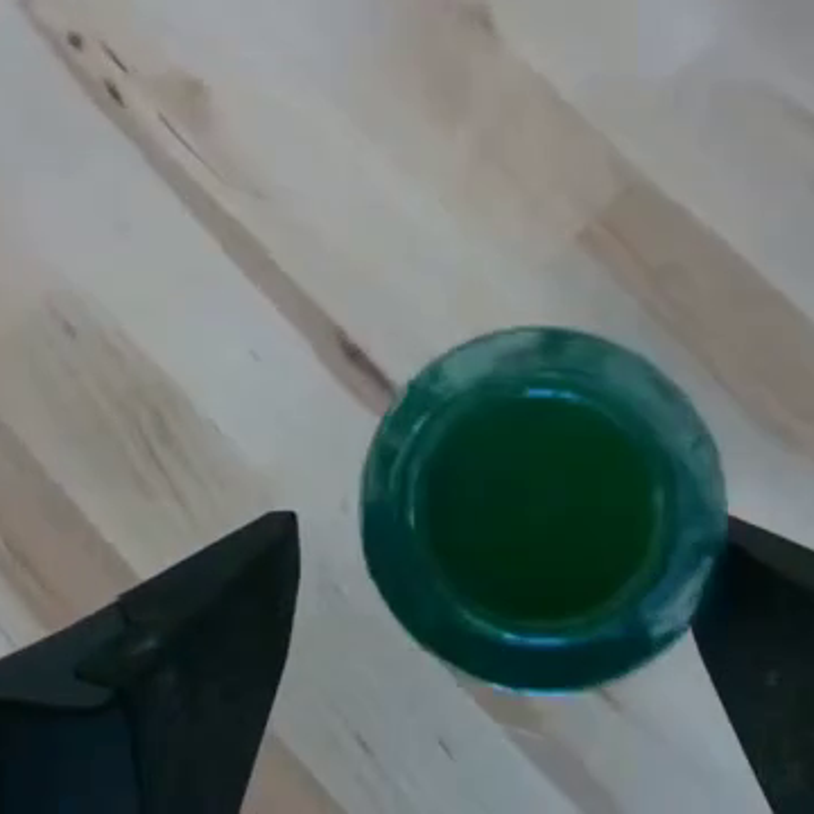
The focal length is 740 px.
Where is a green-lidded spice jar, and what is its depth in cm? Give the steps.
Pixel: (541, 507)
Opposite edges: (470, 675), (612, 345)
Size in pixels = √((612 - 470)² + (675 - 345)²) = 359 px
Actual size ≈ 4.1 cm
Depth = focal length · actual size / size in pixels = 740 · 4.1 / 359 = 8.5 cm
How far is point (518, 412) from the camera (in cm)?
8.1
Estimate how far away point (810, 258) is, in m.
0.194
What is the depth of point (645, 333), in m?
0.195
